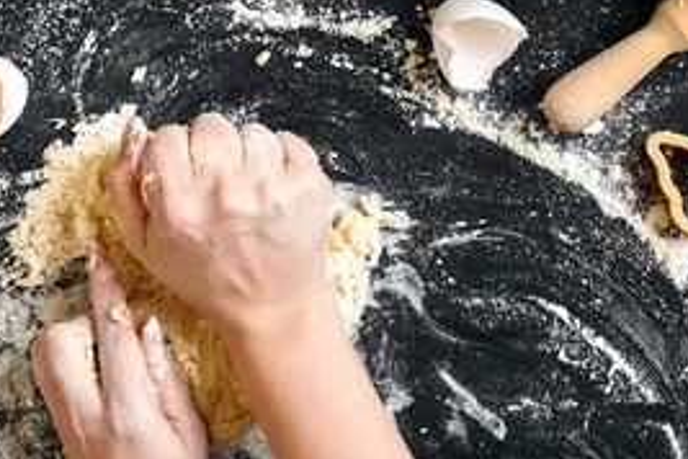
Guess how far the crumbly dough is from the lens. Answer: 39.7 inches
